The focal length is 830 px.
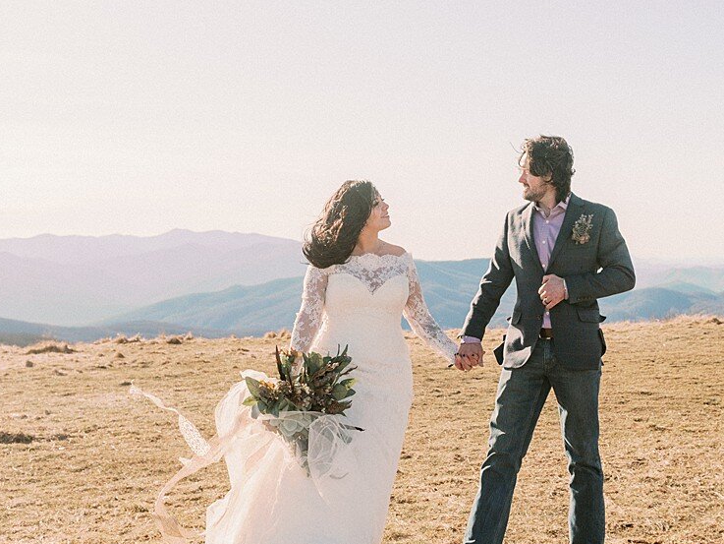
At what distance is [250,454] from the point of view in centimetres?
642

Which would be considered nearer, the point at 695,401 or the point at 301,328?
the point at 301,328

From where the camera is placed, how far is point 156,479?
1109 cm

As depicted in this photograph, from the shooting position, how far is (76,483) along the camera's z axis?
10934 millimetres

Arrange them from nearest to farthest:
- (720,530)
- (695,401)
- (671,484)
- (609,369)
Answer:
(720,530), (671,484), (695,401), (609,369)

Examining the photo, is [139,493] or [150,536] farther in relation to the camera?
[139,493]

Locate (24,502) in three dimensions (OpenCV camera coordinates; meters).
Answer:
(-3.66, 2.50, 10.10)

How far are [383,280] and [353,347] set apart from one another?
561 millimetres

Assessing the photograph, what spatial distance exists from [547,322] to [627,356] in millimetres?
14820

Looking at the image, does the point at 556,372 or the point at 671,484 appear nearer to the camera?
the point at 556,372

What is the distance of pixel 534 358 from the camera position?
6.23 metres

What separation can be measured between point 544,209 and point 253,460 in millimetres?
2859

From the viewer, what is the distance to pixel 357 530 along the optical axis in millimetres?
6176

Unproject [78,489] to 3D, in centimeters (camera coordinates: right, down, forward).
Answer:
(-326, 251, 1063)

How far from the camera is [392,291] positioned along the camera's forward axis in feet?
21.2

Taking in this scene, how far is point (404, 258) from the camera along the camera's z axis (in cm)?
670

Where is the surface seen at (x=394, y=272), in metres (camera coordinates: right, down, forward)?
(0.27, 0.00, 6.52)

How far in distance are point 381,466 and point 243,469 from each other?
1.01 metres

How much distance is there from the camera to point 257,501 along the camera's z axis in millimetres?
6232

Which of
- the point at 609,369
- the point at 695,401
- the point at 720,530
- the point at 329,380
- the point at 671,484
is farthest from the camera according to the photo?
the point at 609,369

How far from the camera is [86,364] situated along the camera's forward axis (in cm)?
2160

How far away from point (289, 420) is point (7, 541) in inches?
156

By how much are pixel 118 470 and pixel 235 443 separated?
571 centimetres
